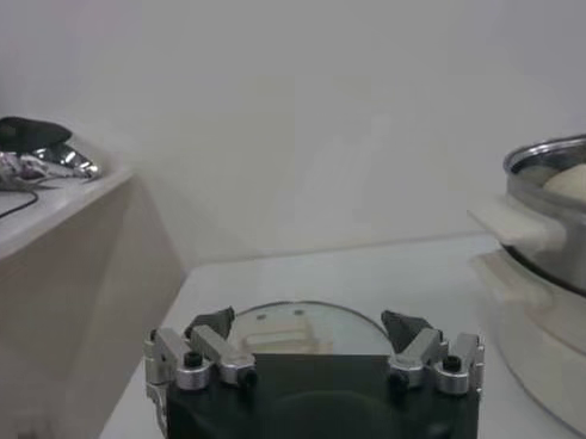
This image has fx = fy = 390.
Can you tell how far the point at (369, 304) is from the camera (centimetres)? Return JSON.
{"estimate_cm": 56.9}
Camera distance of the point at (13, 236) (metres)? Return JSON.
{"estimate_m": 0.432}
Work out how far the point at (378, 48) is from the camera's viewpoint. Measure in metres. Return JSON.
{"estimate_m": 0.616}
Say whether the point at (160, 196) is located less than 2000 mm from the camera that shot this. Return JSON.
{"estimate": true}
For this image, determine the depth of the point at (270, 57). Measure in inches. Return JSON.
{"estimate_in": 24.9}
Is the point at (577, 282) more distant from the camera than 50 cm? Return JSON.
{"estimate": false}
